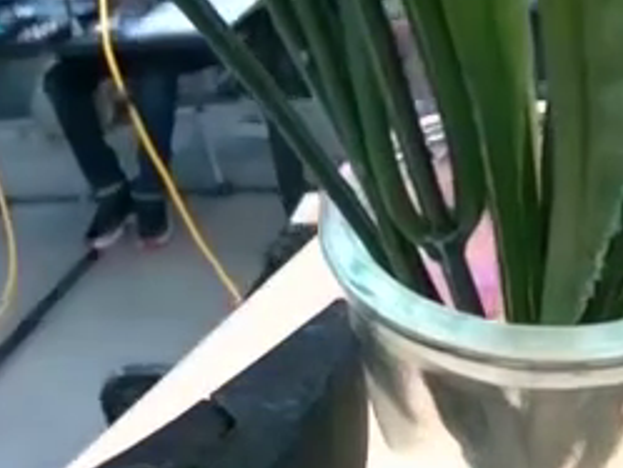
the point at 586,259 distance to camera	6.6 centimetres
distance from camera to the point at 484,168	6.4 centimetres
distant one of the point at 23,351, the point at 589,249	the point at 23,351
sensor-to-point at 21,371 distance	215.1 centimetres
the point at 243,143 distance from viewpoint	264.4 centimetres
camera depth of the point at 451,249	7.1 centimetres
